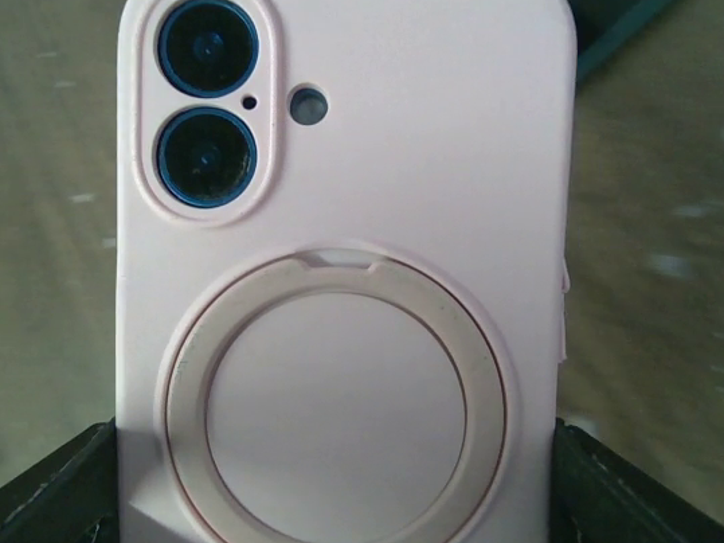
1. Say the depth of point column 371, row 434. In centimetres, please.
8.5 cm
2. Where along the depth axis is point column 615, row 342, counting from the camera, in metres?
0.163 m
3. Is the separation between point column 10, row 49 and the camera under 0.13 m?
no
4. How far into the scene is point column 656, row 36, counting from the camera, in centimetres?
17.2 cm
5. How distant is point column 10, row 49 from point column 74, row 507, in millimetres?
317 mm
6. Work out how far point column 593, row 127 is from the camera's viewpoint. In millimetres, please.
175 mm
